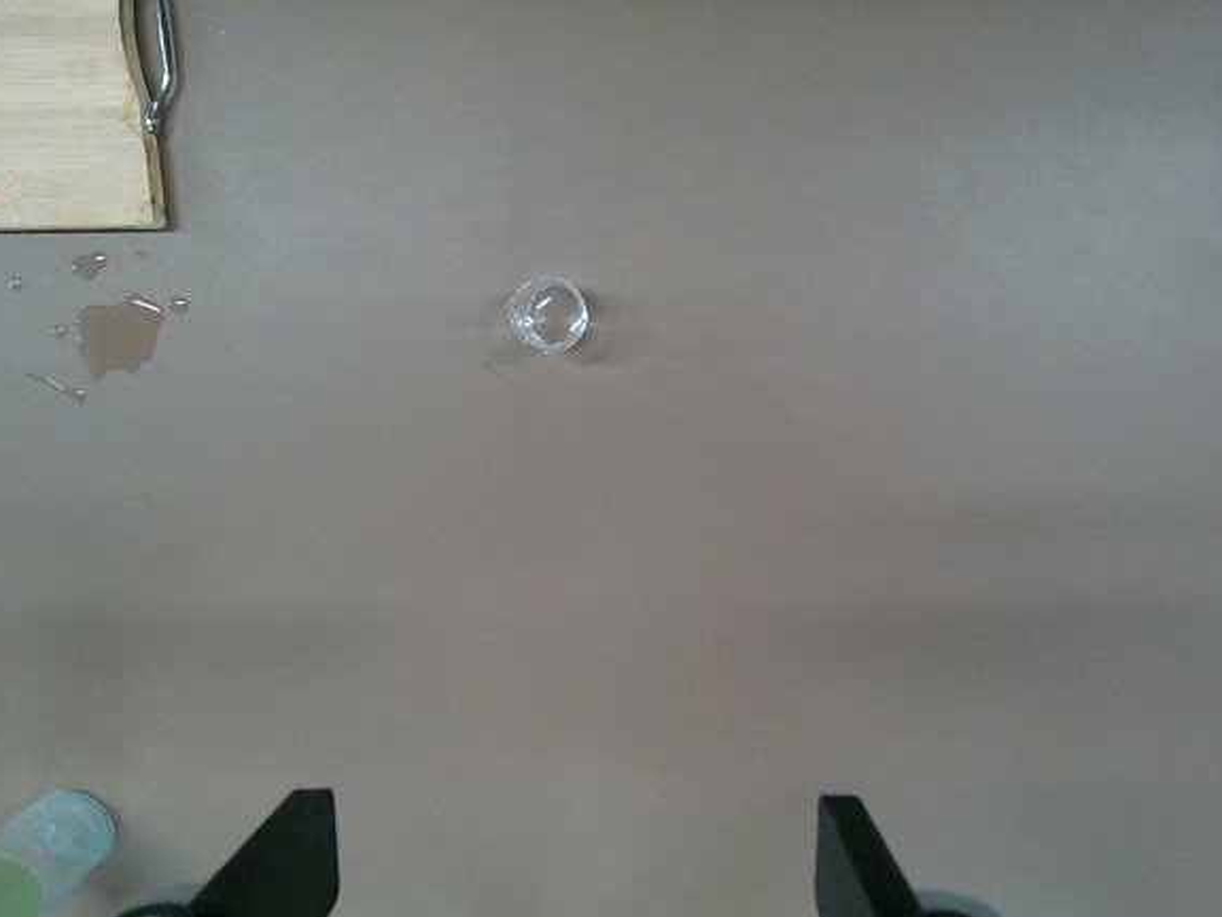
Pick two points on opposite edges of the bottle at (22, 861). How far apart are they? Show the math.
Real size ≈ 6.8 cm
Edges: (0, 832), (54, 904)
Size in pixels = √((54 - 0)² + (904 - 832)²) = 90 px
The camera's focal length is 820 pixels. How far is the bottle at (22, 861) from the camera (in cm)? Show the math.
Depth = focal length · real size / size in pixels = 820 · 6.8 / 90 = 62.0 cm
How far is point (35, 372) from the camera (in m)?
0.595
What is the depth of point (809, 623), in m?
0.633
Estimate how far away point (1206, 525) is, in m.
0.613
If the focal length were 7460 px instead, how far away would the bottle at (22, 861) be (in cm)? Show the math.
Depth = focal length · real size / size in pixels = 7460 · 6.8 / 90 = 563.6 cm
